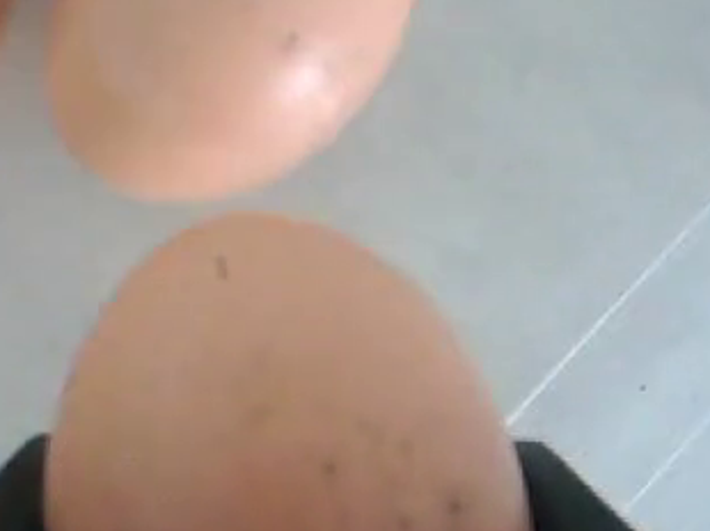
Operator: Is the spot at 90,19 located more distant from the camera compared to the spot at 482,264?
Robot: No.
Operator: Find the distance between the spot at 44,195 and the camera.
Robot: It's 0.177 m away.
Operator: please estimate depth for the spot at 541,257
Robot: The spot at 541,257 sits about 0.186 m away.
